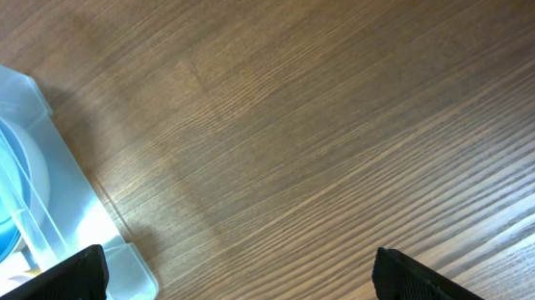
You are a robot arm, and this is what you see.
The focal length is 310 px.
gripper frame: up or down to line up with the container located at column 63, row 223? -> down
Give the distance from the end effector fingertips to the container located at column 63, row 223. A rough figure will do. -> 0.28m
